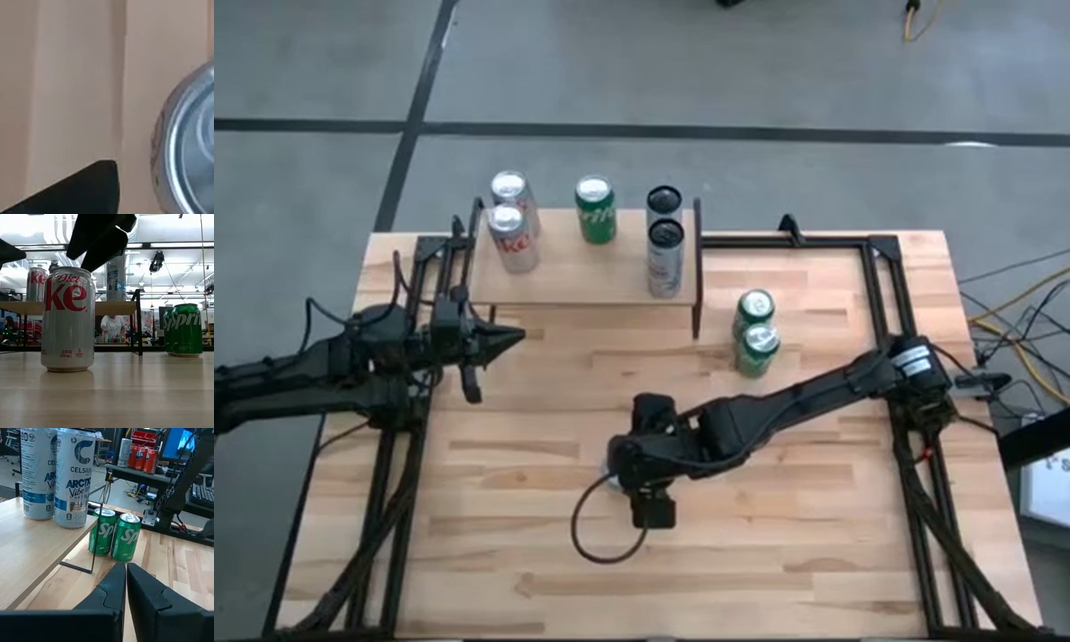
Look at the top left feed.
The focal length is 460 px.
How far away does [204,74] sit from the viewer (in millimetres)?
120

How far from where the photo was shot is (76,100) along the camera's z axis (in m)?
0.252

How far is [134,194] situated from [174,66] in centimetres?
6.9

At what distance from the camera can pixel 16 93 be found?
10.16 inches

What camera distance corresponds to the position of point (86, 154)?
0.804 ft

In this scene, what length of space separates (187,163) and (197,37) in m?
0.142

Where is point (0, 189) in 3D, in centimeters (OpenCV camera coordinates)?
(-4.9, 4.0, 25.0)

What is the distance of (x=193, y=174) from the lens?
115 millimetres

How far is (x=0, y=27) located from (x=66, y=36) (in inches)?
1.34

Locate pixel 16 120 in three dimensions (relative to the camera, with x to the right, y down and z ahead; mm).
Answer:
(-43, 7, 255)

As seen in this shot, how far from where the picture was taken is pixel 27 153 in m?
0.251

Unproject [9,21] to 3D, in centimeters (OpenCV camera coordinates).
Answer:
(-4.8, -4.5, 26.7)

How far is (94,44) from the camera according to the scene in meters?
0.256

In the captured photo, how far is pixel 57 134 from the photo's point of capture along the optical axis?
0.819ft

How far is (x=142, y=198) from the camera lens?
0.235m

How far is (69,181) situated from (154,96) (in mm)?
154
